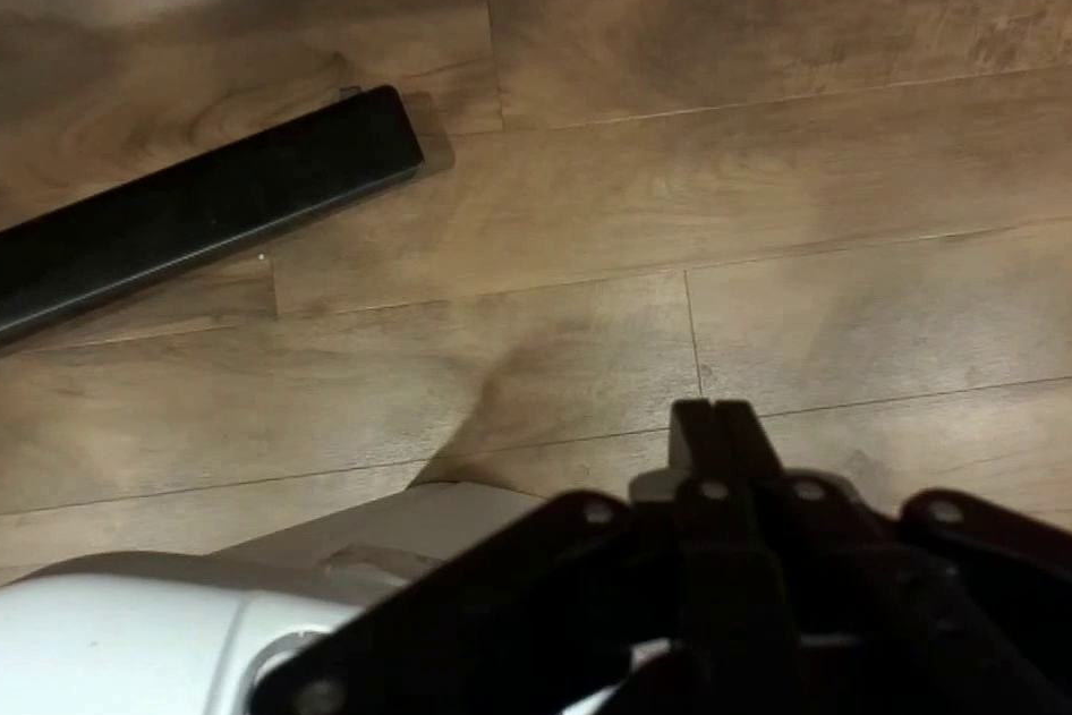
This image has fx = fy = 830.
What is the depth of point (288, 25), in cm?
81.6
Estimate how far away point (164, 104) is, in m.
0.815
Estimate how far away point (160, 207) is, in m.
0.723
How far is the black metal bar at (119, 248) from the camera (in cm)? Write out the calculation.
Real span ≈ 8.6 cm
Edge pixels: (97, 193), (135, 288)
Span in the image = √((135 - 97)² + (288 - 193)²) = 102 px
Distance = focal length × real span / span in the image = 830 × 8.6 / 102 = 70.0 cm
